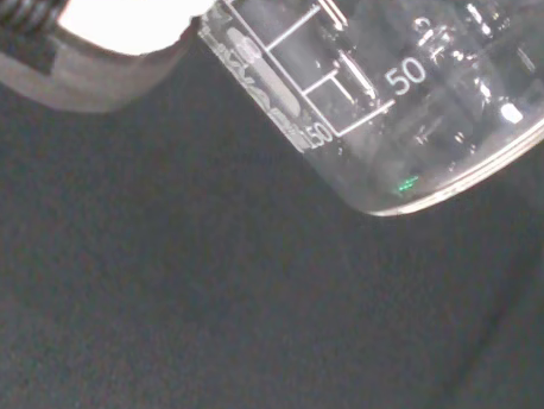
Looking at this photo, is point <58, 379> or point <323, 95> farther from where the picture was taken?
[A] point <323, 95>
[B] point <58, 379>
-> [B] point <58, 379>
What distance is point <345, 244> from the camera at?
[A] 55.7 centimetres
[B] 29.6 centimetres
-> [B] 29.6 centimetres
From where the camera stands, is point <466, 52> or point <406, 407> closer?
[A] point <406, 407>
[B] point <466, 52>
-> [B] point <466, 52>
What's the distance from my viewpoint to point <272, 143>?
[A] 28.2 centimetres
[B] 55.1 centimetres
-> [A] 28.2 centimetres
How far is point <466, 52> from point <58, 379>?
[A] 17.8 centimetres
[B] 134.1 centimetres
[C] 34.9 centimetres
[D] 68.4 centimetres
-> [A] 17.8 centimetres
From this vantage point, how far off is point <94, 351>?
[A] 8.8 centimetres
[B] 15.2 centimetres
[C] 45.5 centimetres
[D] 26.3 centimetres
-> [D] 26.3 centimetres
